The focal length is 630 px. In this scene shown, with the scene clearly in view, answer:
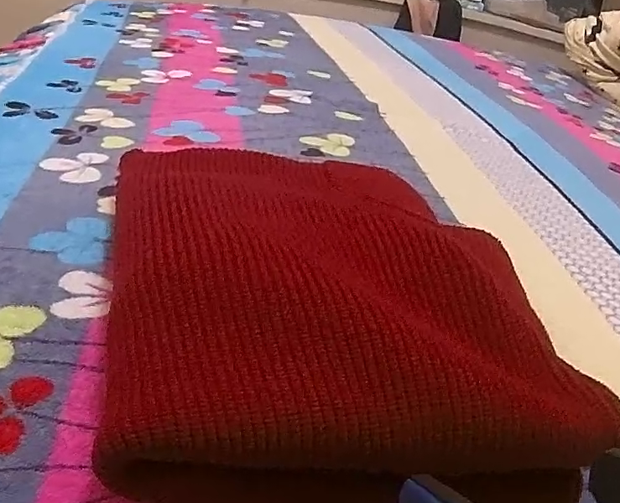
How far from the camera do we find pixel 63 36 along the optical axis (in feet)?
3.548

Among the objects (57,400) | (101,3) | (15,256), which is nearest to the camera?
(57,400)

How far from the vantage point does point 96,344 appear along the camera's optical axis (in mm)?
364

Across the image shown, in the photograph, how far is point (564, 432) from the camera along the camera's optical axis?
0.874 ft

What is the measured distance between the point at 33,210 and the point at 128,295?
0.242m

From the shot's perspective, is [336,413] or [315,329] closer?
[336,413]

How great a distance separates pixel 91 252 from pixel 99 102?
390 mm

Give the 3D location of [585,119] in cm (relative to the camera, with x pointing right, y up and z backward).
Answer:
(61.5, 30.1, -127.4)

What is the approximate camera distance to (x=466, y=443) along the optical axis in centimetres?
25.8

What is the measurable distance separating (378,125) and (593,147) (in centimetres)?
48.8

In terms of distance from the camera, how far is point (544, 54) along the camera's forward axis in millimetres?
2258

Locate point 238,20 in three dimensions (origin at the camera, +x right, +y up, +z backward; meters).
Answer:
(-0.153, 0.557, -1.427)

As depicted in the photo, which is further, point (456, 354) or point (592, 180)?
point (592, 180)

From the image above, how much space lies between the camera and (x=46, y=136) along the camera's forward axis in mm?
646

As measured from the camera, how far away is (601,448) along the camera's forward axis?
27.1cm

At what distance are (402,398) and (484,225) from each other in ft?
1.348

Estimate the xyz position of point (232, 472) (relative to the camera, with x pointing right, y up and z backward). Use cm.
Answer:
(-3.2, -9.6, -26.0)

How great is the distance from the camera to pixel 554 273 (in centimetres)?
56.9

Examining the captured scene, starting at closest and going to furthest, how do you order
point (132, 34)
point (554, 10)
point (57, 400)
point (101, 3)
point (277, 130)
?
point (57, 400)
point (277, 130)
point (132, 34)
point (101, 3)
point (554, 10)

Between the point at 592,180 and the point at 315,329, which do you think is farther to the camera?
the point at 592,180

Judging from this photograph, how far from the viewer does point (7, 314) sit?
368mm

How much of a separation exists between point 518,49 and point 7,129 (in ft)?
6.807
